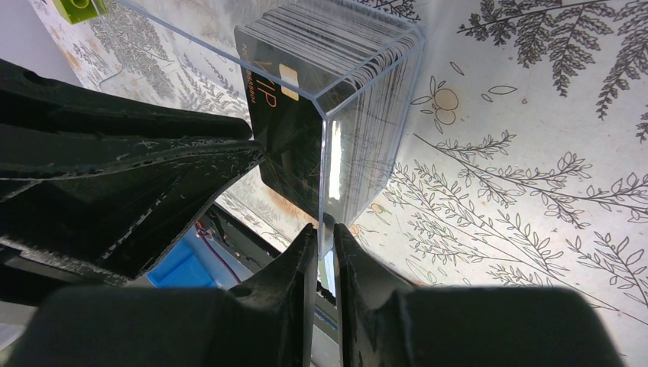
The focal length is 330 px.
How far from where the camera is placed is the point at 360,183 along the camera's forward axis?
14.7cm

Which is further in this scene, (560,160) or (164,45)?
(164,45)

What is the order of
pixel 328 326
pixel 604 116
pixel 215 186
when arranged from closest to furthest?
pixel 604 116
pixel 215 186
pixel 328 326

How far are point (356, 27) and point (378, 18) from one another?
1.2 centimetres

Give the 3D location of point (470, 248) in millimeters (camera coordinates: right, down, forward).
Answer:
(78, 33, 179)

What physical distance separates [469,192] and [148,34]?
27.5 centimetres

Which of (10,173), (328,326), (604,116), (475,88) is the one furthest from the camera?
(328,326)

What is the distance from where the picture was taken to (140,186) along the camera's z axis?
123 mm

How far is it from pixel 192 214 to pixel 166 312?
0.121 m

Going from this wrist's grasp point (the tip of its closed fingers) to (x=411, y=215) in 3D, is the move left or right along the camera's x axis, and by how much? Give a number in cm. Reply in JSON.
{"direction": "right", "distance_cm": 5.0}

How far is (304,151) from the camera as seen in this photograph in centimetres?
13.0

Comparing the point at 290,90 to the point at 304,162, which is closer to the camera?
the point at 290,90

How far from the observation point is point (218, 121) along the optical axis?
147 millimetres

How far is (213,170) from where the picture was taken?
0.139 m

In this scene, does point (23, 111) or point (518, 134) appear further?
point (518, 134)

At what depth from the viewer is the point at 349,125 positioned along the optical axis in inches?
4.29

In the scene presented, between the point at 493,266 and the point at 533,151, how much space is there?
77mm

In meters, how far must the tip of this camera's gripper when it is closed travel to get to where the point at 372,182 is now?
0.033

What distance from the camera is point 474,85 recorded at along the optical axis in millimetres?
123

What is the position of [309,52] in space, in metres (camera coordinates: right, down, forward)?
(-0.006, -0.046, 0.111)

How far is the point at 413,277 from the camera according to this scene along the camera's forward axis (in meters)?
0.235

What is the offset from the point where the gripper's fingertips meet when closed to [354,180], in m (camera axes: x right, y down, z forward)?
(0.012, -0.021, -0.010)

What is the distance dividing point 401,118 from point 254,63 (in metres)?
0.068

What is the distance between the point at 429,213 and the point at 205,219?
0.409m

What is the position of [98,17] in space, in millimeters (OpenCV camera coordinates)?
(-223, -166, 319)

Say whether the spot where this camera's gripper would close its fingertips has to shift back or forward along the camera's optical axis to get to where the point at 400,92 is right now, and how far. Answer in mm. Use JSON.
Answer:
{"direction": "back", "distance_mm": 19}

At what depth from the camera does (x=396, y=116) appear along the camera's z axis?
0.142 m
